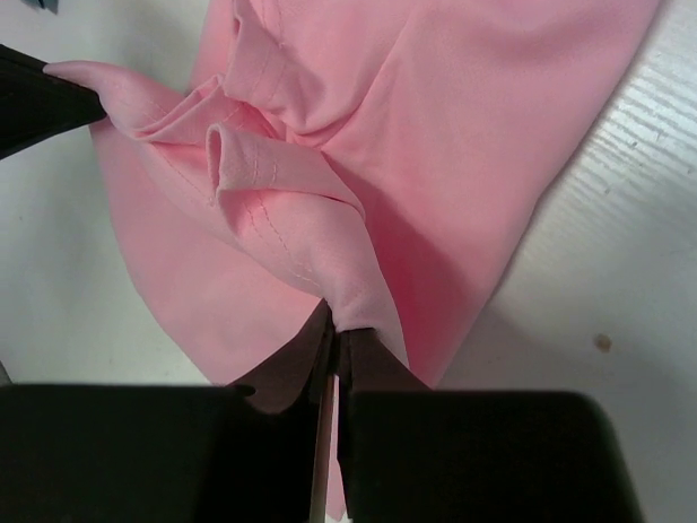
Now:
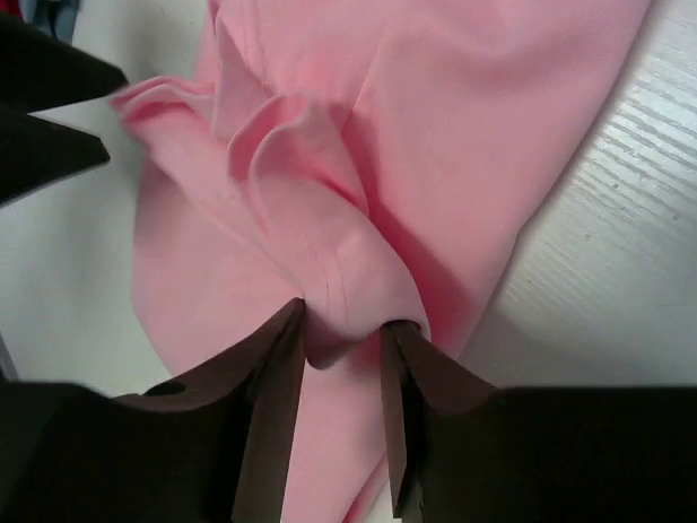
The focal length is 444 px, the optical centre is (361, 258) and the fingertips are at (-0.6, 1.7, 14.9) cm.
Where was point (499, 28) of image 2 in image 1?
[530, 3]
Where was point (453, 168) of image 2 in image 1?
[477, 138]
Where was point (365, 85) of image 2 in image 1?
[390, 56]
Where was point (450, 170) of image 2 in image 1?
[474, 139]
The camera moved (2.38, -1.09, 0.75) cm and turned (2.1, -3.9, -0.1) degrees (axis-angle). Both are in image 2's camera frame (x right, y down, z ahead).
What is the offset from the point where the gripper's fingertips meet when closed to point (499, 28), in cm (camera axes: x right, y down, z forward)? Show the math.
Match in image 1: (530, 3)
Lens distortion: small
Corrected for the turn = (530, 3) rotated by (-2.1, 3.9, 0.1) degrees = (562, 18)
Parallax in x = 562 - 499 = 63 px
Pixels from centre = 562 - 361 = 201 px
Depth = (focal length * move right - pixels from centre * move ahead) / parallax = (444 * 2.38 - 201 * 0.75) / 63 = (1056.72 - 150.75) / 63 = 905.97 / 63 = 14.4 cm
Right of the camera = (x - centre x) * depth / focal length = (499 - 361) * 14.4 / 444 = 4.5 cm
Down from the camera = (y - centre y) * depth / focal length = (28 - 258) * 14.4 / 444 = -7.5 cm
From the fingertips = (right, down, depth) - fingertips = (4.5, -7.5, 14.4) - (-0.6, 1.7, 14.9) = (5.1, -9.2, -0.5) cm
Between the fingers? no
